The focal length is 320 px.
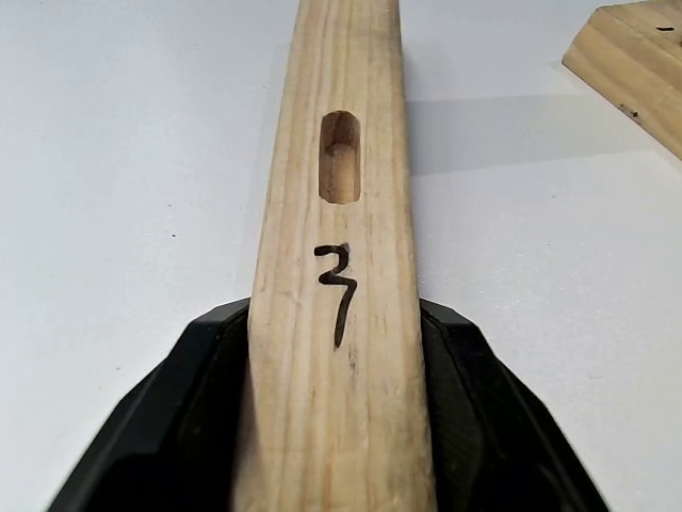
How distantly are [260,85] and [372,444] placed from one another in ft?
0.474

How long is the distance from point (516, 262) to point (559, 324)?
0.023 m

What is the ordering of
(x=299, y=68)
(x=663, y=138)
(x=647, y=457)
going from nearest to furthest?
1. (x=647, y=457)
2. (x=299, y=68)
3. (x=663, y=138)

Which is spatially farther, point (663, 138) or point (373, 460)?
point (663, 138)

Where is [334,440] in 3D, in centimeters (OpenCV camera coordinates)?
(-0.1, 3.2, 6.5)

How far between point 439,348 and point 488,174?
3.33 inches

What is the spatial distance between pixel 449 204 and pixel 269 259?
7.0cm

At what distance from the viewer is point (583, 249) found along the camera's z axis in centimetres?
11.5

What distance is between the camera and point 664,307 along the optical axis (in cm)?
10.7

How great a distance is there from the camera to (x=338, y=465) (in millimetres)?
63

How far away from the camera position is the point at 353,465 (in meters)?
0.063

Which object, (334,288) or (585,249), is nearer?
(334,288)

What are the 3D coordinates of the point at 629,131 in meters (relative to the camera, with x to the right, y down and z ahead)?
(0.132, -0.068, 0.147)

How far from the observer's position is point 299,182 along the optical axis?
3.66 inches

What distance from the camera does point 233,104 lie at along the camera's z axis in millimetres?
134

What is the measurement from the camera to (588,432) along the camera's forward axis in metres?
0.087

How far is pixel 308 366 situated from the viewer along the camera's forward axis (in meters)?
0.071

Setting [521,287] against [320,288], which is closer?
[320,288]

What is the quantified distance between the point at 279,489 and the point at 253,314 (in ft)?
0.119

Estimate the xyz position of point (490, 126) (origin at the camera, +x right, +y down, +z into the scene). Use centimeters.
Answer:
(6.3, -6.4, 13.7)

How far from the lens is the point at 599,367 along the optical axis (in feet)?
0.315

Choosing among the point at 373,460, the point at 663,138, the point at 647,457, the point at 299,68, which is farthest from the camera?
the point at 663,138
